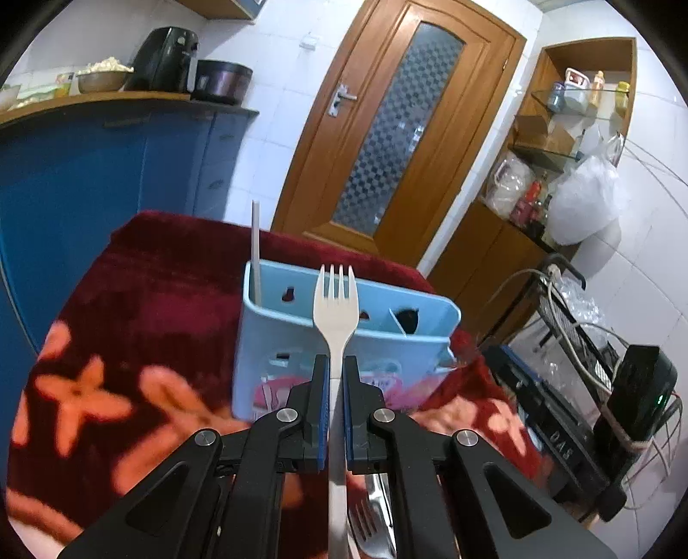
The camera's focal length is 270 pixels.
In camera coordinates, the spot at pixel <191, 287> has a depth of 0.27 m.
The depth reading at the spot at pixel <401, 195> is 1.31 m.
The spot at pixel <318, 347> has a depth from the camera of 0.15 m.
